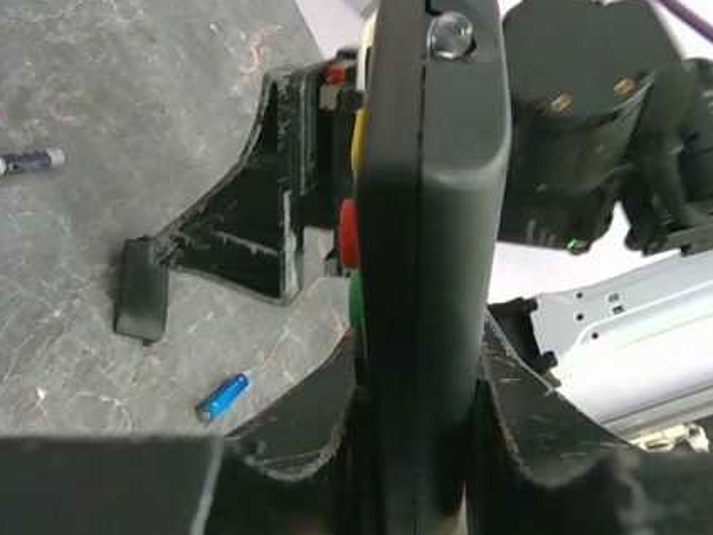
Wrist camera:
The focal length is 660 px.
1. What's the range from the camera to the point at (26, 180)? Roughly is fine.
35 centimeters
2. What's the length of the vector from the point at (330, 332) to the point at (300, 201)? Roughly is fine.
28 centimeters
3. The point at (601, 259) — depth? Roughly is fine.
81 centimeters
4. Can you tell how far the point at (424, 253) is from the camera? Roughly is fine.
6 centimeters
5. Range to the point at (459, 308)? Roughly is fine.
7 centimeters
6. distance from camera to the point at (300, 201)? Roughly is fine.
28 centimeters
7. Check whether the distance from the camera to the point at (330, 332) exceeds 100 centimeters.
No
